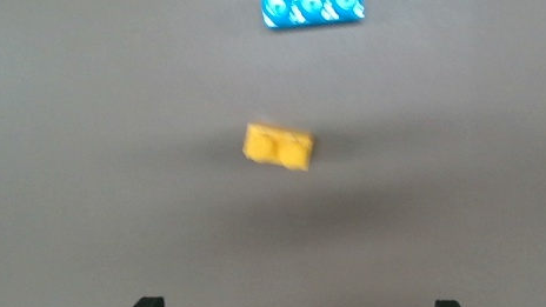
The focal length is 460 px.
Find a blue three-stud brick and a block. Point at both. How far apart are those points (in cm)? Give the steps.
Blue three-stud brick: pixel (333, 2), depth ≈ 42.1 cm
Block: pixel (286, 148), depth ≈ 44.4 cm
Offset across the image ≈ 14.3 cm
Depth offset = 44.4 - 42.1 = 2.3 cm
Distance = √(offset across the image² + depth offset²) = √(14.3² + 2.3²) = 14.5 cm
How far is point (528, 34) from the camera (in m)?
0.471
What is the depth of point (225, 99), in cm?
48.1
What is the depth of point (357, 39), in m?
0.471
